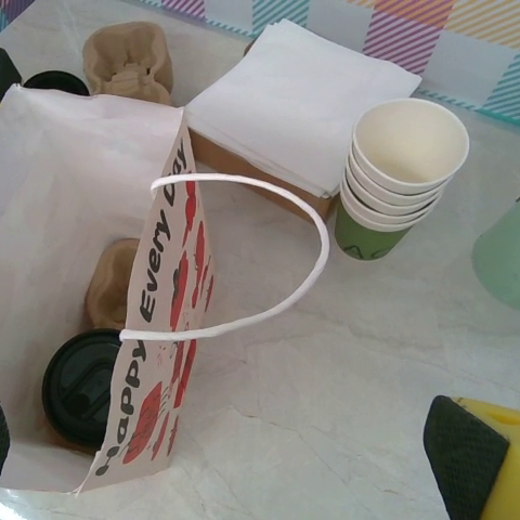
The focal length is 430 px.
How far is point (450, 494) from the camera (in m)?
0.084
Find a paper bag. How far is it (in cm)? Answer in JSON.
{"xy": [29, 195], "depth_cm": 30.9}
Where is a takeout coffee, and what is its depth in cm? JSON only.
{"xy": [89, 385], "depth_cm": 32.2}
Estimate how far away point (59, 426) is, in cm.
31.0
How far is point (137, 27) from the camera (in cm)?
54.8
